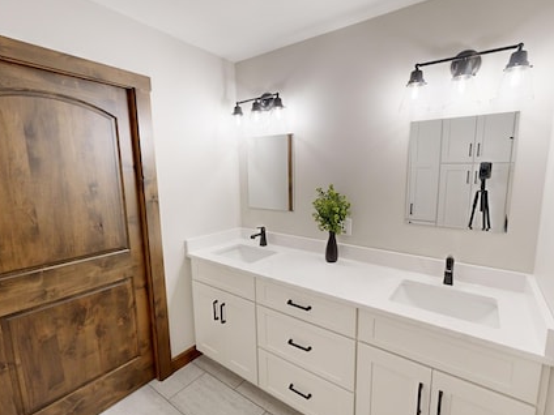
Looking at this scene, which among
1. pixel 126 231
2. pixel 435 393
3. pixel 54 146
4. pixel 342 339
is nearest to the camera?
pixel 435 393

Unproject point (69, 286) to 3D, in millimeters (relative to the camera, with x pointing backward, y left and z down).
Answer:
(-1663, 1142, 445)

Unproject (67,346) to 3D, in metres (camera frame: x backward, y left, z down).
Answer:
(-1.68, 1.17, 0.79)

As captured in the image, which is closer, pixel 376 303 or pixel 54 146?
pixel 376 303

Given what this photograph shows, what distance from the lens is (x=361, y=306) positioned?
123cm

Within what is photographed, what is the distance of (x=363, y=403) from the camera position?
50.6 inches

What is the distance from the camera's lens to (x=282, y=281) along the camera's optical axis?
154 cm

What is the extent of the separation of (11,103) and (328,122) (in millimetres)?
1673

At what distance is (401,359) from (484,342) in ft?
1.14

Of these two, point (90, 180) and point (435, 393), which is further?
point (90, 180)

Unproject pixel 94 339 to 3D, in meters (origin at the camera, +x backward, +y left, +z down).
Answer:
(-1.78, 1.08, 0.81)

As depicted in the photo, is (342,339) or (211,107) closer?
(342,339)

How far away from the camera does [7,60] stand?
1.40 meters

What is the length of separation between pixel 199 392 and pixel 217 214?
127 centimetres

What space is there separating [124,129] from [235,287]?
1.21 m

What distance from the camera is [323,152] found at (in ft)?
6.32

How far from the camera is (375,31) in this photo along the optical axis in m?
1.60

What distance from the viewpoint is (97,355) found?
70.4 inches

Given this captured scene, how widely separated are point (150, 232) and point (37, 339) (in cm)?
76

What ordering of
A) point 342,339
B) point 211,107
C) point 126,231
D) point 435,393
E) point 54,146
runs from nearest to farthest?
point 435,393 < point 342,339 < point 54,146 < point 126,231 < point 211,107

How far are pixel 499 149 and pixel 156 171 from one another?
2.04 m

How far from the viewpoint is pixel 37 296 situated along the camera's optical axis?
5.12ft

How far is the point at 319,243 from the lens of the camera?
2.02m
